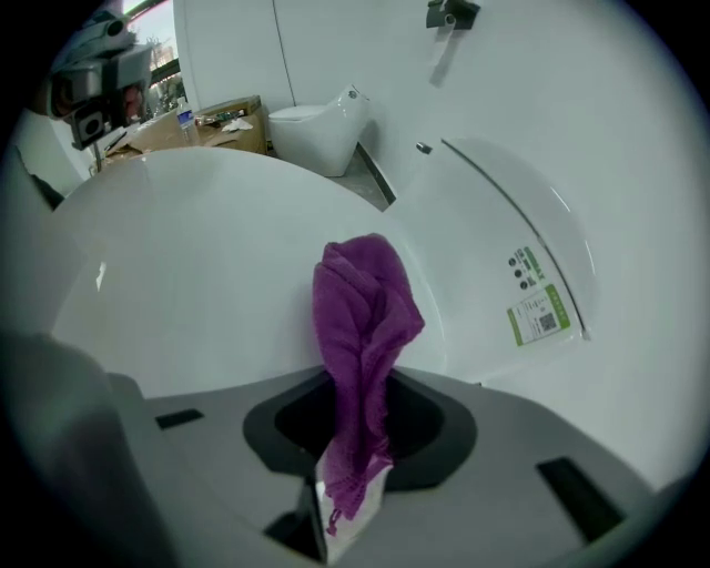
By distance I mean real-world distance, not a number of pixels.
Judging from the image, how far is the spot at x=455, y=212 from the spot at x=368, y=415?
~28.9 centimetres

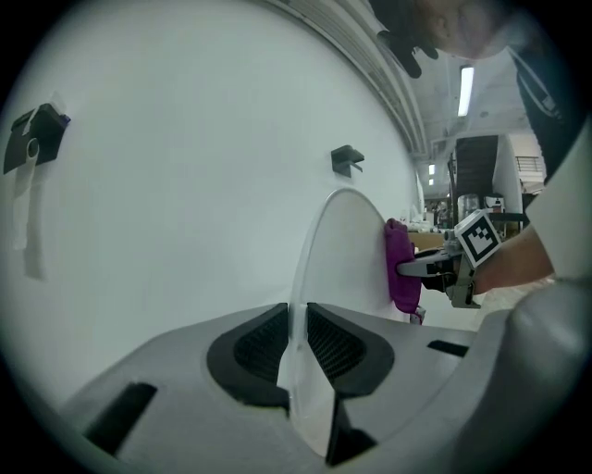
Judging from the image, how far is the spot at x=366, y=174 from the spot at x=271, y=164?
~73.1 centimetres

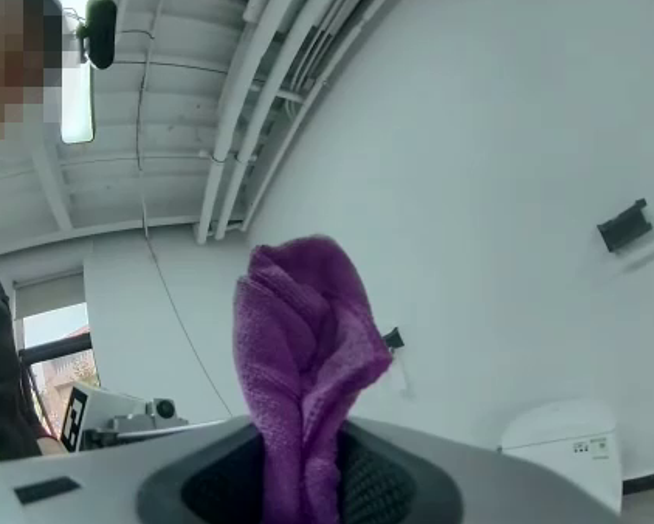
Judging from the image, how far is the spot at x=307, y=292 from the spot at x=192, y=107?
~191.2 centimetres

